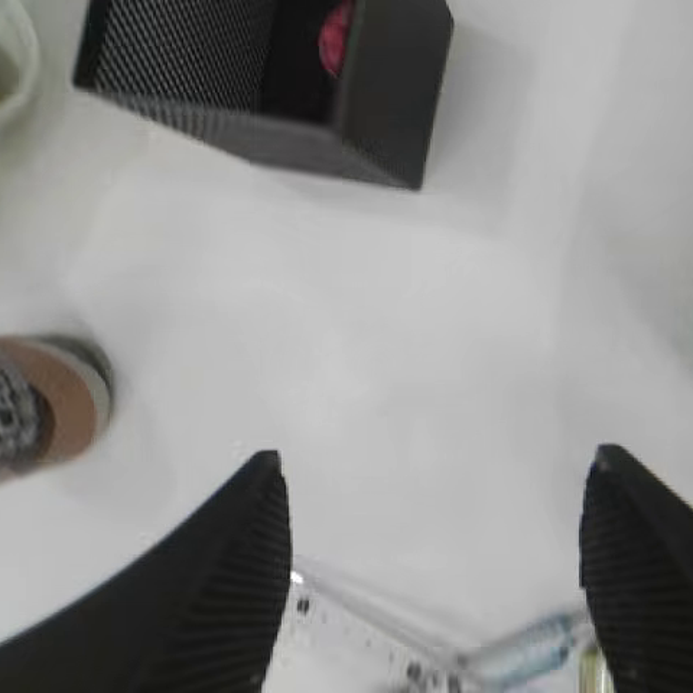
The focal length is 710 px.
Which side of the fingers is the coffee at <31, 397> on, and how far over, in centimetres?
Left: 13.9 cm.
Which side of the fingers is the ruler at <364, 641> on, and how far over, in centimetres?
Left: 2.5 cm.
Which side of the fingers is the pen holder at <263, 74> on, and how far over, in centimetres?
Left: 6.2 cm.
